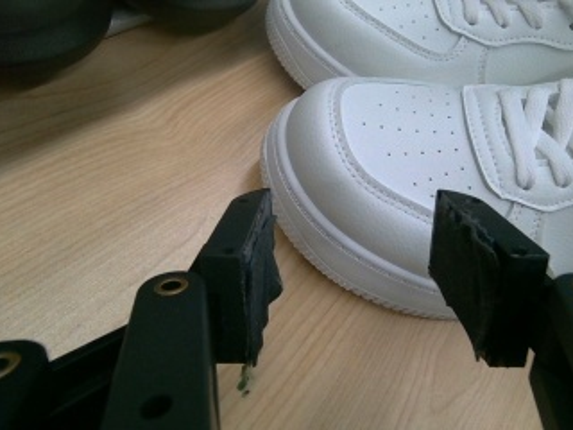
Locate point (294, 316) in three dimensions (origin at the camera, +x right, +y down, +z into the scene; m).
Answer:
(0.004, 0.043, 0.164)

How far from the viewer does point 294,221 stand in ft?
0.513

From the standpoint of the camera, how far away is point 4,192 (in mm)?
155

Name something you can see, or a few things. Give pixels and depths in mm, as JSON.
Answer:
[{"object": "toe cap", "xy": [384, 142], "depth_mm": 145}]

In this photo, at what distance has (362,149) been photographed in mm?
142

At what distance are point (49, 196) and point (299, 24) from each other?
139 millimetres

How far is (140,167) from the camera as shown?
17.6cm

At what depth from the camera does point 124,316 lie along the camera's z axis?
147mm

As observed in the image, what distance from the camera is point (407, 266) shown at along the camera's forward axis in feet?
0.485

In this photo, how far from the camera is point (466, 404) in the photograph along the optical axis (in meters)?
0.168

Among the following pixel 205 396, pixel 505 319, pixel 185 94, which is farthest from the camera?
pixel 185 94

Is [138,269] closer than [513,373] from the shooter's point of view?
Yes

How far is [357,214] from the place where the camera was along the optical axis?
0.466ft

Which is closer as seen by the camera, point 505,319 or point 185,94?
point 505,319

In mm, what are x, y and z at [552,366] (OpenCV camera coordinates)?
(48, 27, 66)

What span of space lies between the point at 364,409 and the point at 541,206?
10.7cm

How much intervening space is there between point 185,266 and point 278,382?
0.194 feet

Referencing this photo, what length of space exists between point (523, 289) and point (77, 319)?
140 millimetres
